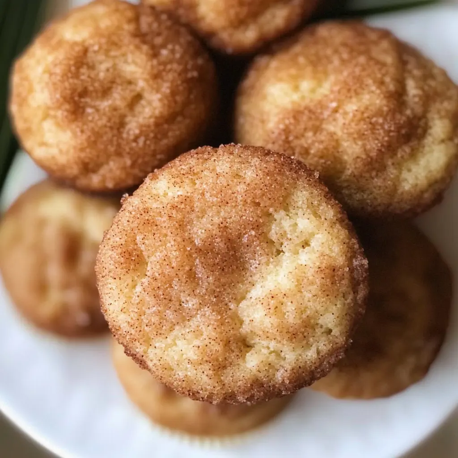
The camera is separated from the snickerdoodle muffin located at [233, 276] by 0.203 m.
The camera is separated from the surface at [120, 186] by 0.257 m.
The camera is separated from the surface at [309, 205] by 0.206 m.
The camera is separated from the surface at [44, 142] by 0.252 m.
